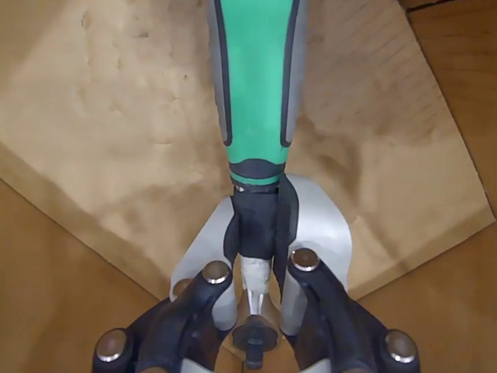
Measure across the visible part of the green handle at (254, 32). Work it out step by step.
True span ≈ 2.7 cm
Edges: (209, 32), (305, 34)
Span in the image = √((305 - 209)² + (34 - 32)²) = 96 px
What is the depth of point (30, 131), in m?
0.142
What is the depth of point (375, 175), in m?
0.167
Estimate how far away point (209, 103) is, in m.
0.144
